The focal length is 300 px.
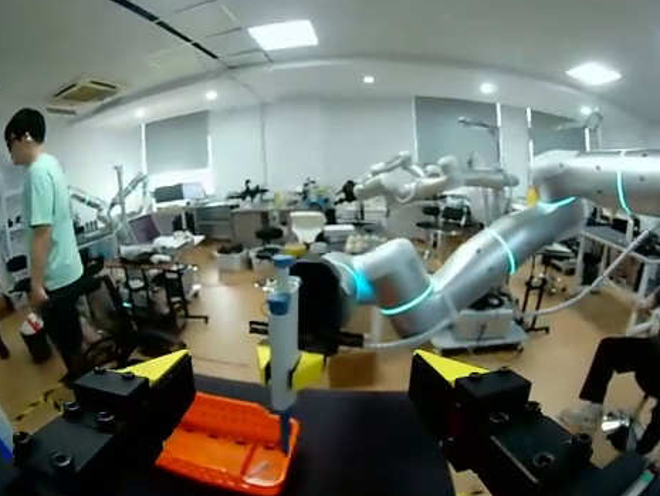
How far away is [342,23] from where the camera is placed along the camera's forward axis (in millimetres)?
2245

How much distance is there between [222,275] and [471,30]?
3.949 meters

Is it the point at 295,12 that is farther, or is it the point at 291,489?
the point at 295,12

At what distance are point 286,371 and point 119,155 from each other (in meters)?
6.231

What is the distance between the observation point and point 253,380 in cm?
173.8

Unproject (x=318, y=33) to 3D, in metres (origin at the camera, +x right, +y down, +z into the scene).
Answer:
(-0.057, -2.130, 2.450)

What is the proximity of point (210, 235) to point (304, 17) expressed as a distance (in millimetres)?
4169

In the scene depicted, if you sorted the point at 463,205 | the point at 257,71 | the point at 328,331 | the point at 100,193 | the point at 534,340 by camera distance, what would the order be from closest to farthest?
the point at 328,331 < the point at 534,340 < the point at 257,71 < the point at 463,205 < the point at 100,193

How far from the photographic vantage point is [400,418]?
1.757 ft

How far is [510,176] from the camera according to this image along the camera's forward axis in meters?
1.738

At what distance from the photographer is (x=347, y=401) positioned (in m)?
0.595

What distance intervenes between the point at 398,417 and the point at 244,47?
335.8 cm

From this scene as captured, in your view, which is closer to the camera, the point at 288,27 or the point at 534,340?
the point at 534,340

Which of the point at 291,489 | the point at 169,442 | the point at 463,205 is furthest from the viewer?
the point at 463,205

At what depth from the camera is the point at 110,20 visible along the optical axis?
1320 mm

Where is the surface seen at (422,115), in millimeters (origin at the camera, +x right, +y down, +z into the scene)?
(1646, -2268, 4720)

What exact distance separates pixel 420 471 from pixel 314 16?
2948mm

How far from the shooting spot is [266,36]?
2322 mm

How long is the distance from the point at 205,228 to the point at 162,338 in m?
4.430

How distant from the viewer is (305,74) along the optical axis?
3.461 m

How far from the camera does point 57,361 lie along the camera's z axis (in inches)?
59.19

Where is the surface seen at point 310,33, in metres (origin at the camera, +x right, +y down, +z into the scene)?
(-0.137, -2.058, 2.362)

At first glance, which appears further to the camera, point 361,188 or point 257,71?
point 257,71
